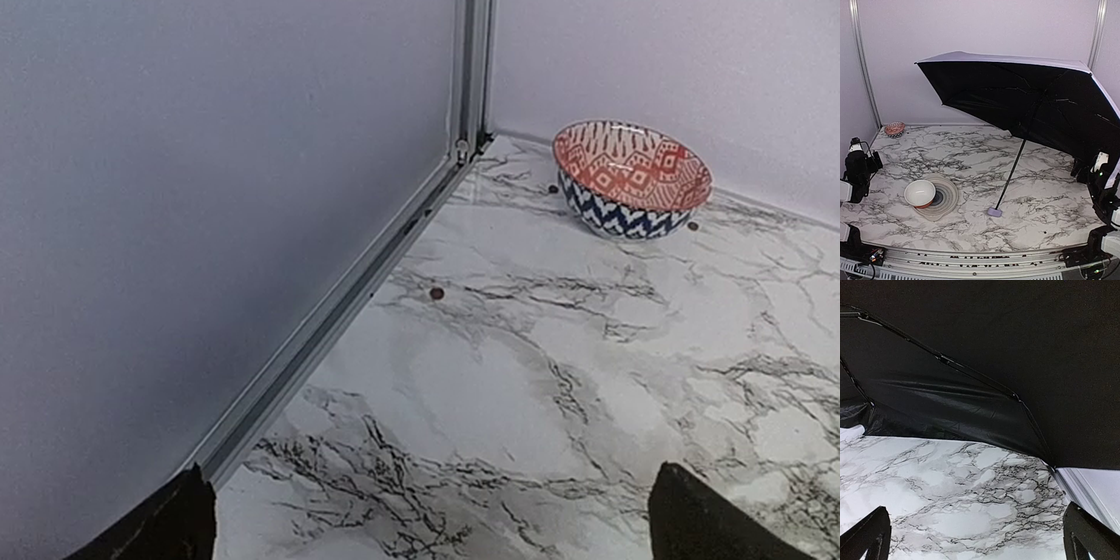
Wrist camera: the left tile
**Question:** Relative to the TCP, is the small red-patterned bowl near (x=632, y=178) off to the right? Format: JSON
**Answer:** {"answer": true}

**Question:** Along the gripper's pointing direction, how far is the fingertip plane from the small red-patterned bowl near (x=632, y=178), in mm? Format: JSON
**Answer:** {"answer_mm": 301}

